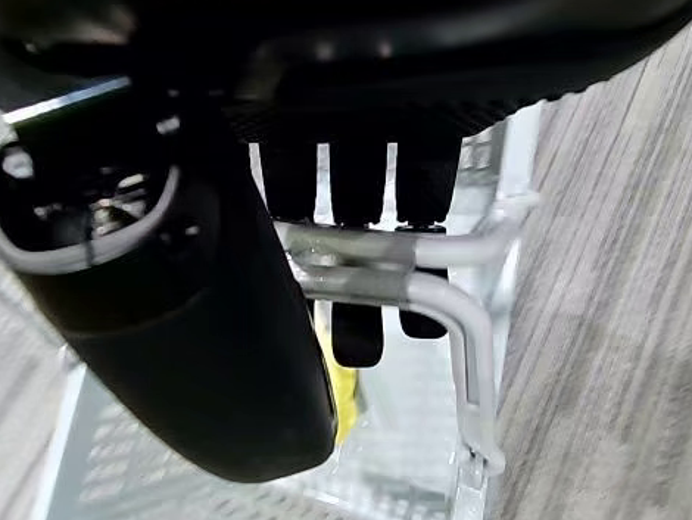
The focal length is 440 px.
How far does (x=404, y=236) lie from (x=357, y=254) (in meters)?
0.011

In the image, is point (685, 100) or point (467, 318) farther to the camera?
point (685, 100)

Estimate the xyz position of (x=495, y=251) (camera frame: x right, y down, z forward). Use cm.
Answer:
(3.2, -0.2, 9.8)

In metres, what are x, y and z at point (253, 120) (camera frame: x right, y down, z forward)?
(-0.014, -0.021, 0.068)

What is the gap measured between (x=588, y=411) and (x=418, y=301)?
567 millimetres

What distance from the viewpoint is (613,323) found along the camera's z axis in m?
0.585

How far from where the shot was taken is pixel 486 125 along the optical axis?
0.254 ft

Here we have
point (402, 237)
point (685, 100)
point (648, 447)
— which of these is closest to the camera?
point (402, 237)

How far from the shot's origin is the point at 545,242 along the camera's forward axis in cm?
64.4

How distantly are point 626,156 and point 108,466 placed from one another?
2.426 ft

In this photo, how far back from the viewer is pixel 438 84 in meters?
0.059

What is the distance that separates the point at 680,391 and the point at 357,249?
620 mm

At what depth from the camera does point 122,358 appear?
0.059 meters

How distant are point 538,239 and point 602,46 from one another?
2.095 feet

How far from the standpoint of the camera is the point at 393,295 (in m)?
0.093

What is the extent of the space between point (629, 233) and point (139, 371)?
70.1cm

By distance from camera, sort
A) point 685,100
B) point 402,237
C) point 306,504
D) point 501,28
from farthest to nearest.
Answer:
point 685,100 > point 306,504 > point 402,237 > point 501,28

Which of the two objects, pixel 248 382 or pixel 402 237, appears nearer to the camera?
pixel 248 382

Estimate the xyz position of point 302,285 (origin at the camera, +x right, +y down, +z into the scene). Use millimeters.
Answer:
(-9, 5, 91)

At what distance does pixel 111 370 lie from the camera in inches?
2.37

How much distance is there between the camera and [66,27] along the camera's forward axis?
0.048 metres

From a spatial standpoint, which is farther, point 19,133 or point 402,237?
point 402,237

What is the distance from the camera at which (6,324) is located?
31.95 inches
